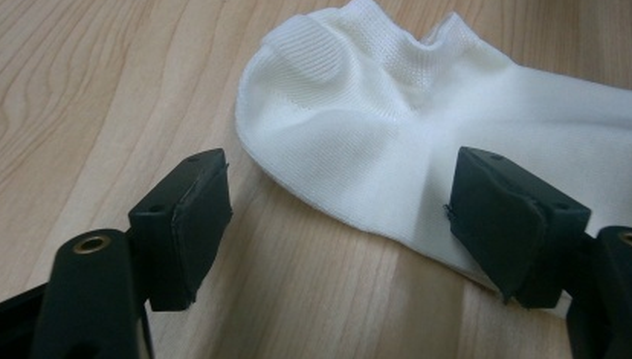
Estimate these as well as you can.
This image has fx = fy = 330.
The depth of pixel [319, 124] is 9.5cm.
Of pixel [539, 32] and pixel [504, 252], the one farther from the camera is pixel [539, 32].
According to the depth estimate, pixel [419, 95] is 10.5cm from the camera.
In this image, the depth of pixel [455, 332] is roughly 9.1cm.
